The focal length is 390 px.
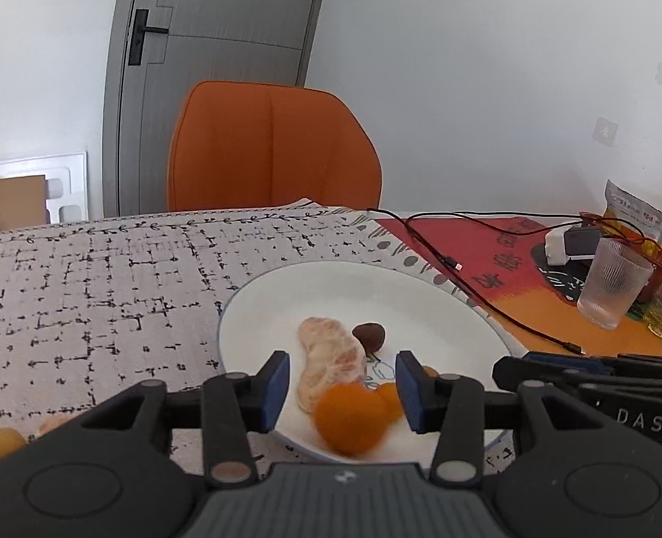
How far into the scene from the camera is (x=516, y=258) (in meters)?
0.545

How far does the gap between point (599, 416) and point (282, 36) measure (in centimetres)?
175.2

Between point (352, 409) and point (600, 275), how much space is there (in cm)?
40.0

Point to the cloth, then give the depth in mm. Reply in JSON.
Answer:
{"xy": [90, 284], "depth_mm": 287}

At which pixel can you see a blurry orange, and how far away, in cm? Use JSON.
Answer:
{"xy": [351, 420], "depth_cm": 18.1}

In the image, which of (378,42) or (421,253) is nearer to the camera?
(421,253)

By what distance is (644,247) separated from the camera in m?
0.465

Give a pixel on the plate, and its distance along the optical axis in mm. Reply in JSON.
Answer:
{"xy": [426, 301], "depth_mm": 316}

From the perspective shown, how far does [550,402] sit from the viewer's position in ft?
0.269

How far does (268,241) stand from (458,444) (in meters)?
0.359

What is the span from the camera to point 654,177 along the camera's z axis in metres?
0.545

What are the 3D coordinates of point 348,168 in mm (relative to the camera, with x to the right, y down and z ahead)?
(37, -218, 812)

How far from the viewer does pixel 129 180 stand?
1.423 m

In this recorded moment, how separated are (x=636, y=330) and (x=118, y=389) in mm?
610

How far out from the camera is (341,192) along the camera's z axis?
819 mm

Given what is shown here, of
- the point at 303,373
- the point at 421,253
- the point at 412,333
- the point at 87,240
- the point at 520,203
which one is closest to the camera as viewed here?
the point at 303,373

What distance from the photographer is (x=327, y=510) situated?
50 millimetres

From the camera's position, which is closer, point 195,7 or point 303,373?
point 303,373

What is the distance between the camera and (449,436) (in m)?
0.070

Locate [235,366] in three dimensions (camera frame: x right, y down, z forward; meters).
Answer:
(-0.054, 0.055, 0.208)
